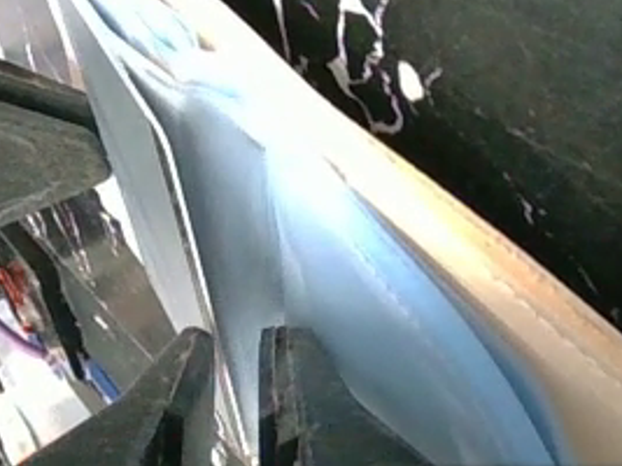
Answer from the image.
the spot at [292, 408] distance to camera (centimeters): 10.4
the spot at [604, 439] distance to camera (centimeters): 9.3
the spot at [287, 369] distance to camera (centimeters): 11.9
the spot at [213, 45] distance to camera (centimeters): 12.4
the spot at [31, 26] distance to camera (centimeters): 22.3
the spot at [108, 455] distance to camera (centimeters): 8.8
